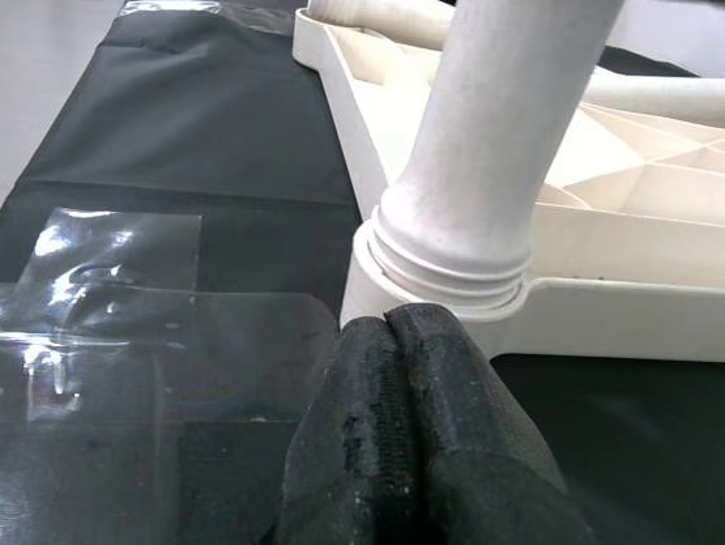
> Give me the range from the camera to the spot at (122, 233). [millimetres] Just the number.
219
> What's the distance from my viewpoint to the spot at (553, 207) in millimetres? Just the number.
212
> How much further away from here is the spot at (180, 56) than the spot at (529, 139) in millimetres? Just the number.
244
